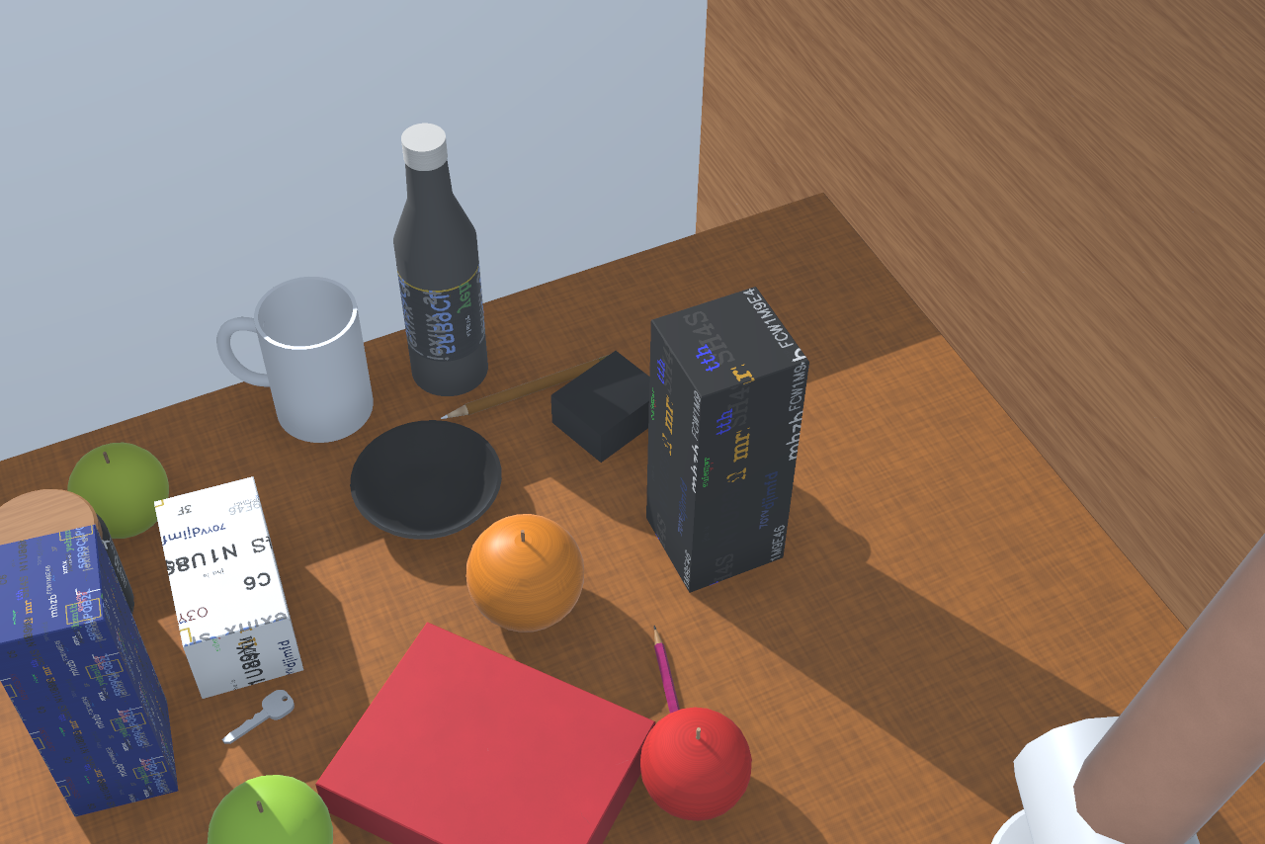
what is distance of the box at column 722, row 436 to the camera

~1013mm.

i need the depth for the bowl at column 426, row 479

~1191mm.

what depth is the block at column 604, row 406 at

~1202mm.

